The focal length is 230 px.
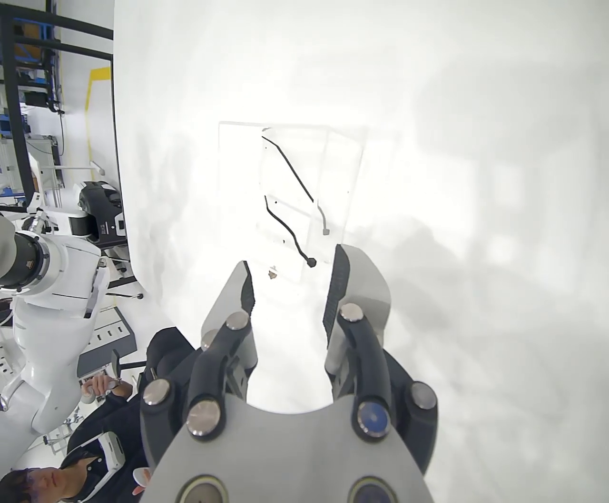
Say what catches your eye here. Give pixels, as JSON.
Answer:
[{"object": "clear tray", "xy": [336, 157]}]

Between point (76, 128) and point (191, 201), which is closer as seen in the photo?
point (191, 201)

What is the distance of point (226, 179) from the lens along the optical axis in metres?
0.237

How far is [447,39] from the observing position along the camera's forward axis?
4.14 inches

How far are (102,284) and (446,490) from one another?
48.3 cm

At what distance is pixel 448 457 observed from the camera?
0.155m

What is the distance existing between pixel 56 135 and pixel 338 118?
469.5cm

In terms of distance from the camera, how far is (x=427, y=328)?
146 millimetres

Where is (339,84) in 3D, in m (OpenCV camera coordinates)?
(0.026, -0.109, 0.144)

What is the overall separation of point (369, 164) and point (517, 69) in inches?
3.17

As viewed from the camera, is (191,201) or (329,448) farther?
(191,201)

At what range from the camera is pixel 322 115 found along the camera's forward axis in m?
0.157

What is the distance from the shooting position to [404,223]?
0.462 feet

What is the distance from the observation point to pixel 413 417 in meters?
0.062

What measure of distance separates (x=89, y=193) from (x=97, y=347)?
1729mm

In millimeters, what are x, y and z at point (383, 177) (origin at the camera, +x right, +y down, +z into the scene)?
(52, -46, 142)

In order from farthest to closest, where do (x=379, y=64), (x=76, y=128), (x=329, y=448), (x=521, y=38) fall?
(x=76, y=128) → (x=379, y=64) → (x=521, y=38) → (x=329, y=448)

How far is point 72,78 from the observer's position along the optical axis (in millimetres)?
2481
